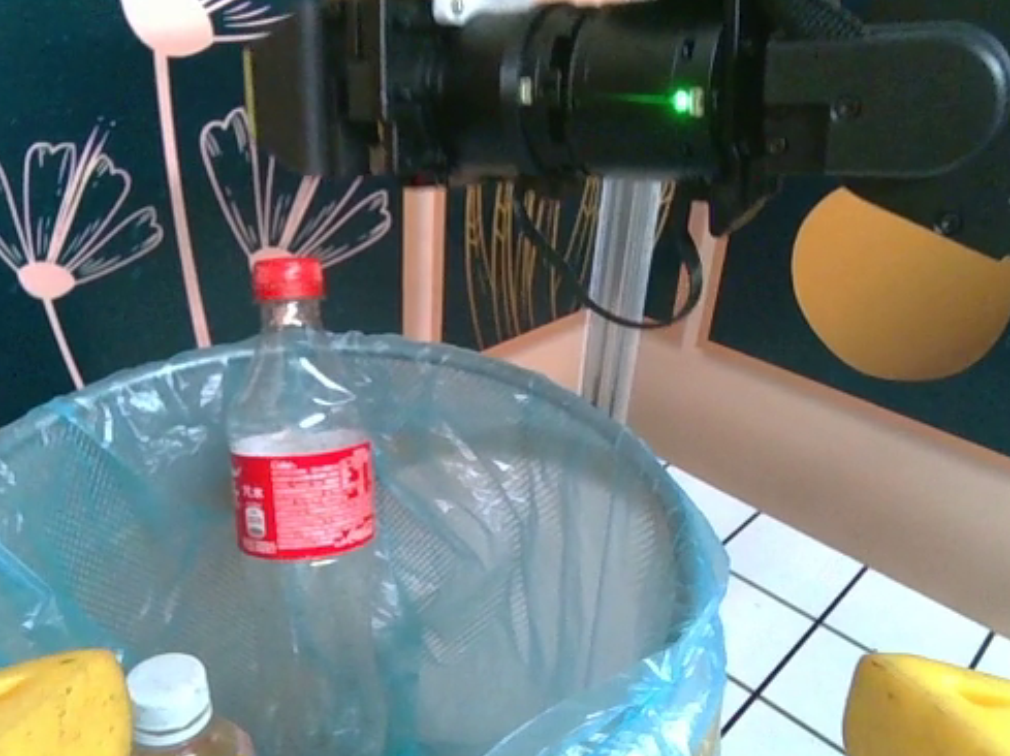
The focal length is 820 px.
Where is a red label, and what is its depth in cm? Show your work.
Pixel: (302, 505)
Endpoints: (236, 509), (371, 499)
Span in the image = √((371 - 236)² + (509 - 499)²) = 135 px
Actual span ≈ 5.9 cm
Distance = focal length · actual span / span in the image = 820 · 5.9 / 135 = 35.8 cm
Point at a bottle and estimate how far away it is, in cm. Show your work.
Pixel: (302, 453)
Endpoints: (237, 541), (375, 528)
Span in the image = √((375 - 237)² + (541 - 528)²) = 139 px
Actual span ≈ 6.0 cm
Distance = focal length · actual span / span in the image = 820 · 6.0 / 139 = 35.4 cm
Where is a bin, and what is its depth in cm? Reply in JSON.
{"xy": [550, 633], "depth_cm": 37.3}
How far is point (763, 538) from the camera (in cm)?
71.7
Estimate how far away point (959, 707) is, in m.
0.076
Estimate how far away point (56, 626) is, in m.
0.302
